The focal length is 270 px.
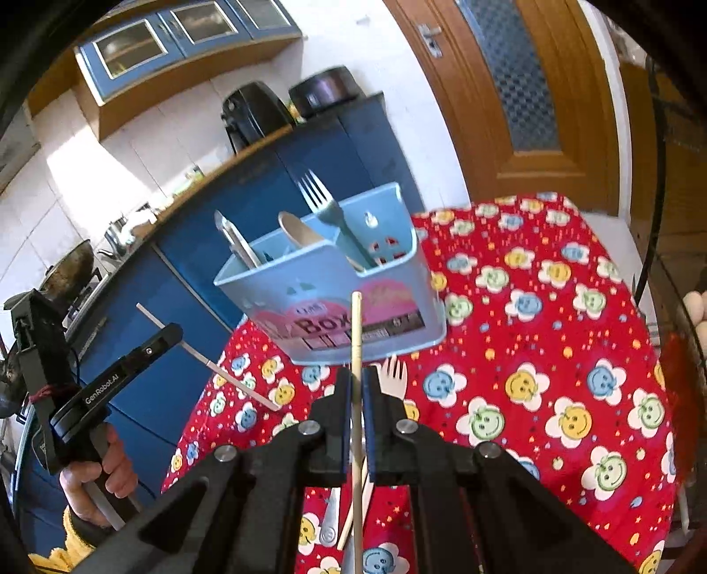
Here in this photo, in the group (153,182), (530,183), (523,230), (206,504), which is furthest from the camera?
(530,183)

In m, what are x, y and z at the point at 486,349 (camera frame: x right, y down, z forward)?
(0.121, 0.039, 0.224)

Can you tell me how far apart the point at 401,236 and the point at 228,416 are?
0.308 m

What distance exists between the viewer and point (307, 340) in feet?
0.911

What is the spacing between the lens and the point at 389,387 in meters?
0.239

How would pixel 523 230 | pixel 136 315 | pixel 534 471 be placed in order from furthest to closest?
pixel 136 315
pixel 523 230
pixel 534 471

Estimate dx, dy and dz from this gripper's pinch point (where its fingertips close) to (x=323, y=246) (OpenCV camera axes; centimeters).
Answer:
(-2.3, -7.9, 5.7)

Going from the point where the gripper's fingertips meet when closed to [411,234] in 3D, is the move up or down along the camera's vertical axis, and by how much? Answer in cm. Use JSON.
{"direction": "up", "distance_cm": 10.0}

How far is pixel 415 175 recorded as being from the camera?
1396mm

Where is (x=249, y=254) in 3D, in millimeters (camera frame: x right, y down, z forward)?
(-115, -58, 278)

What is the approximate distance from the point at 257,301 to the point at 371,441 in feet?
0.657

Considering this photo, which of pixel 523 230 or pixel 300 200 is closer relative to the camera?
pixel 523 230

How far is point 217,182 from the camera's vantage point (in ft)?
2.008

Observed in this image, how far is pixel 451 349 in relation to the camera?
244 mm

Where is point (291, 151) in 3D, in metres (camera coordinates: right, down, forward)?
(-0.209, -0.522, 0.783)

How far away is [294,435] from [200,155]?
134.1 cm

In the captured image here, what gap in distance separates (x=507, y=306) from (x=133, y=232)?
0.729 m

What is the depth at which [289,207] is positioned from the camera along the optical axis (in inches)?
32.07

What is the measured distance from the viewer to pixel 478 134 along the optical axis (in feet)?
3.281

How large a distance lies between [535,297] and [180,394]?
0.787 m

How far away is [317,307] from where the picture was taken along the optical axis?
230mm

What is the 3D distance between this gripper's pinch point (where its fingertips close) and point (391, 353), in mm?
146

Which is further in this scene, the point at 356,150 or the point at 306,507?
the point at 356,150

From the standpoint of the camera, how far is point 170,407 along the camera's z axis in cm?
57.0

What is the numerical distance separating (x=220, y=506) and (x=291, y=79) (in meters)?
1.835

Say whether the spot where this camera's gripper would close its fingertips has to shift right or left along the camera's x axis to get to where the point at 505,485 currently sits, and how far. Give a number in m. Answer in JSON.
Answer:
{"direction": "right", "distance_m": 0.038}

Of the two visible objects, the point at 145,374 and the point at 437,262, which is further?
the point at 145,374
